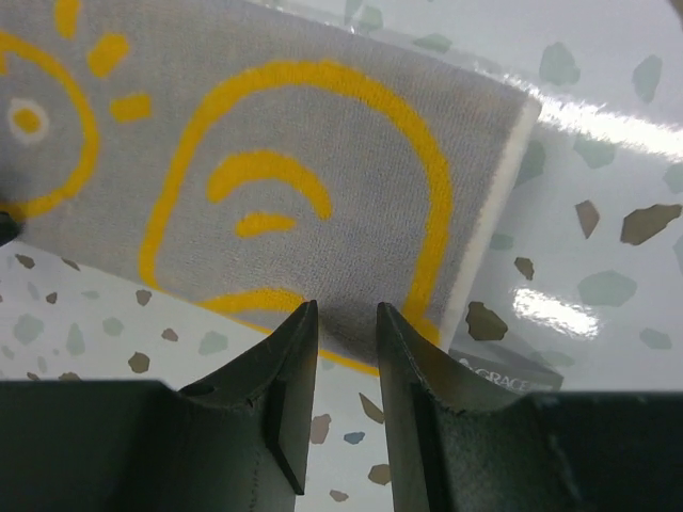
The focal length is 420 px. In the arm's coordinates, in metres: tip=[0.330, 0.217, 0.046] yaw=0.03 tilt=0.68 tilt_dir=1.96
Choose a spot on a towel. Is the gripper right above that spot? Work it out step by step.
Towel: at (321, 139)
Where the gripper would land: (352, 304)
Gap right in the image ≈ -0.012 m
Gap up in the image ≈ 0.059 m
Image right, in the arm's axes = (cos(yaw), sin(yaw)) = (cos(0.03), sin(0.03)) = (1.000, 0.030)
Image up, in the arm's axes = (-sin(yaw), cos(yaw)) = (-0.030, 1.000)
Move = gap right × image right + gap up × image up = -0.012 × (1.000, 0.030) + 0.059 × (-0.030, 1.000) = (-0.014, 0.059) m
Goal = tip + move = (0.330, 0.217) + (-0.014, 0.059) = (0.316, 0.276) m
Distance to move = √((-0.014)² + 0.059²) = 0.061 m
Lined up (within 0.02 m)? 0.061 ≥ 0.02, so no
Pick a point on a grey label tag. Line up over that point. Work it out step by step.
Grey label tag: at (502, 373)
Where the gripper would land: (352, 304)
Gap right in the image ≈ 0.058 m
Gap up in the image ≈ -0.036 m
Image right, in the arm's axes = (cos(yaw), sin(yaw)) = (cos(0.03), sin(0.03)) = (1.000, 0.030)
Image up, in the arm's axes = (-sin(yaw), cos(yaw)) = (-0.030, 1.000)
Move = gap right × image right + gap up × image up = 0.058 × (1.000, 0.030) + (-0.036) × (-0.030, 1.000) = (0.059, -0.034) m
Goal = tip + move = (0.330, 0.217) + (0.059, -0.034) = (0.389, 0.183) m
Distance to move = √(0.059² + (-0.034)²) = 0.068 m
Lined up before the move (within 0.02 m)? 0.068 ≥ 0.02, so no
